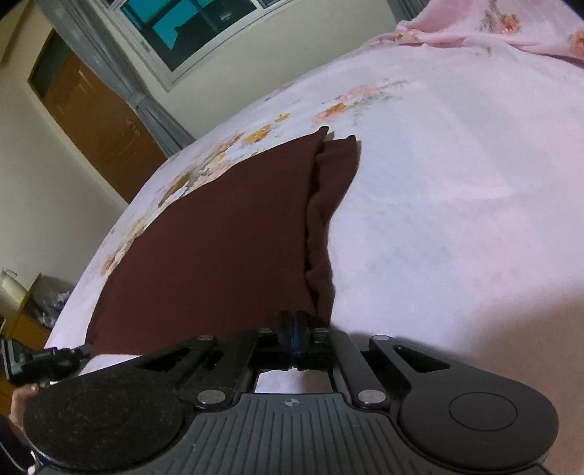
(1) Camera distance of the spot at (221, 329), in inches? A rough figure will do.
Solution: 7 in.
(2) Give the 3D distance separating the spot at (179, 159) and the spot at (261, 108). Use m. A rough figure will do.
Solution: 0.47 m.
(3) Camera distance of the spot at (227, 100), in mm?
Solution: 1633 mm.
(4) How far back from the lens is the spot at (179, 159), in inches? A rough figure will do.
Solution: 40 in.
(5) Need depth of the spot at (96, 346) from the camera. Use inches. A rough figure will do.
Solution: 11 in.
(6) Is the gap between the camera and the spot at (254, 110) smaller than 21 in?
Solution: No.
